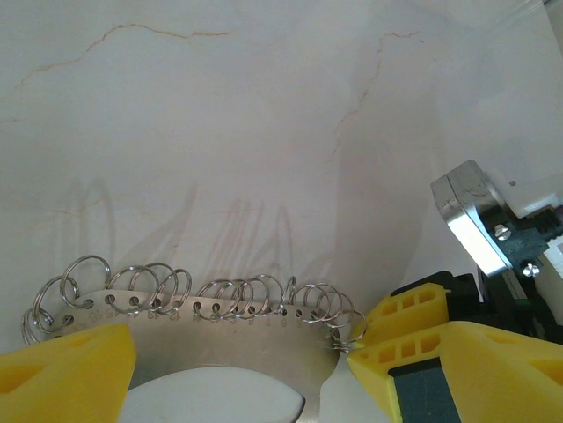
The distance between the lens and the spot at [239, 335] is 0.18 m.
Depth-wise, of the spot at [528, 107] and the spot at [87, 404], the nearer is the spot at [87, 404].
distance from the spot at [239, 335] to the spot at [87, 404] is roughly 0.11 m
